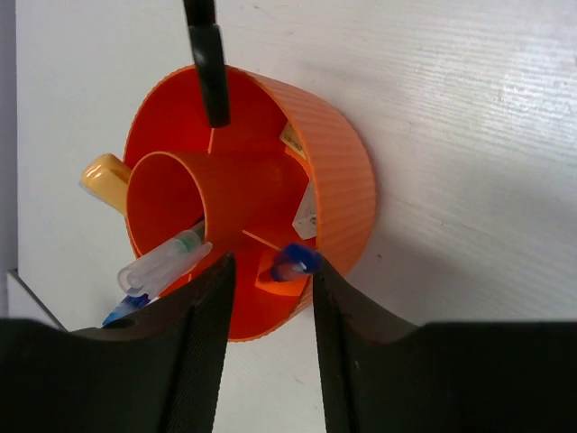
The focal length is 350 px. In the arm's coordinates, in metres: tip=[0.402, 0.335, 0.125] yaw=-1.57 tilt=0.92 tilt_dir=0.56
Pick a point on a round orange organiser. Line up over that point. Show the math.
Round orange organiser: pixel (233, 175)
Where the gripper would land: (276, 260)
Gap right in the picture ≈ -0.037 m
Gap up in the picture ≈ 0.035 m
Picture right, in the arm's axes = (cos(yaw), sin(yaw)) = (cos(-1.57), sin(-1.57)) = (0.001, -1.000)
Picture up, in the arm's axes = (-sin(yaw), cos(yaw)) = (1.000, 0.001)
Move = gap right * picture right + gap up * picture up = -0.037 * (0.001, -1.000) + 0.035 * (1.000, 0.001) = (0.035, 0.037) m
New position = tip + move = (0.402, 0.335) + (0.035, 0.037) = (0.437, 0.372) m
Distance to move = sqrt(0.035^2 + 0.037^2) = 0.051 m
Lined up before moving (within 0.02 m)? 0.051 >= 0.02, so no
